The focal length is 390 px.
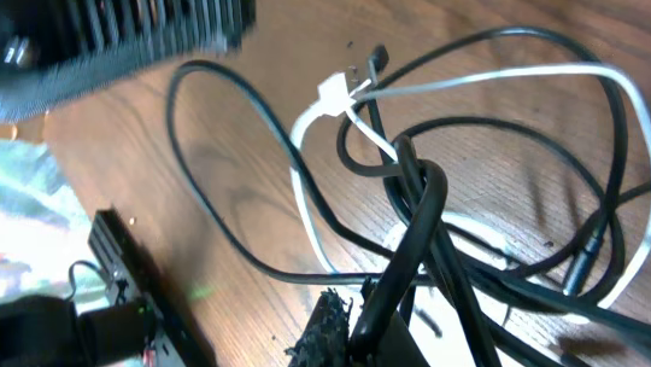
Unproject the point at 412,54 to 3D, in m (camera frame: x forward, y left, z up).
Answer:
(0.280, -0.064, 0.093)

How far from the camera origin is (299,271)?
0.349 metres

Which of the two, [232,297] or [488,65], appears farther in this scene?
[232,297]

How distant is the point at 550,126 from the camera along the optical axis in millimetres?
222

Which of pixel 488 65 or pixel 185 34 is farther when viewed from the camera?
pixel 488 65

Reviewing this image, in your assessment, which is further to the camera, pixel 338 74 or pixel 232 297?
pixel 232 297

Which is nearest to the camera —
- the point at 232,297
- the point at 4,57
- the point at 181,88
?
the point at 4,57

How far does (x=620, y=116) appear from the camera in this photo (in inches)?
7.89

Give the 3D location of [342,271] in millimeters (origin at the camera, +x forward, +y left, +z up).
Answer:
(318, -15, -71)

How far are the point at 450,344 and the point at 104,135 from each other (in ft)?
1.917

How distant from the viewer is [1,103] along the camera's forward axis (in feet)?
0.375

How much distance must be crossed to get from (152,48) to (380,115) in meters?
0.203

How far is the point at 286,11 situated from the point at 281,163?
0.142 m

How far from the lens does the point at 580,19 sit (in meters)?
0.213

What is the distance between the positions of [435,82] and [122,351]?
41.7 cm

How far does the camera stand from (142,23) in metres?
0.112

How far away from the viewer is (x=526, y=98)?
0.230m

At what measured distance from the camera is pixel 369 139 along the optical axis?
302mm

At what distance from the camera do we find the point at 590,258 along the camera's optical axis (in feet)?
0.676

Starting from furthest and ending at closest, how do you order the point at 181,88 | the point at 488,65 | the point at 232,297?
the point at 181,88, the point at 232,297, the point at 488,65

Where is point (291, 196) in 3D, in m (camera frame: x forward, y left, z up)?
(0.356, 0.030, -0.011)

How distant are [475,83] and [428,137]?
0.046 m

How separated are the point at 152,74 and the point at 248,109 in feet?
0.689
